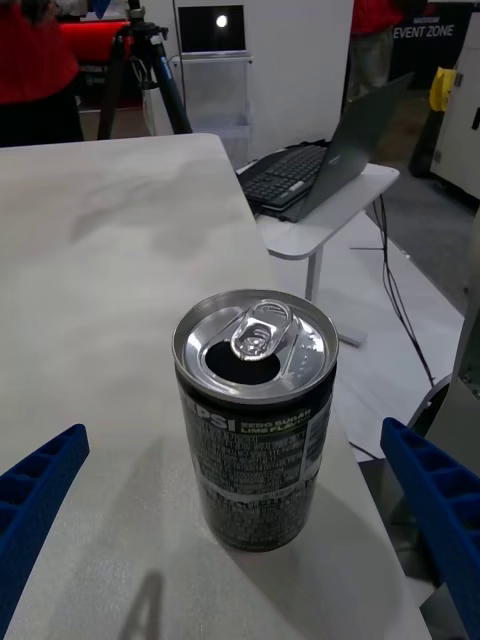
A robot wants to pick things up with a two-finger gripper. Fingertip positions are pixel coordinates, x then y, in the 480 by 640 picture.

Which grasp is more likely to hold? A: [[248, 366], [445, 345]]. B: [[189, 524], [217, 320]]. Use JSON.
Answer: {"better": "B", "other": "finger_hits_object"}

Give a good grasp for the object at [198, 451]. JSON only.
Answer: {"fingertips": [[155, 398], [360, 397]]}

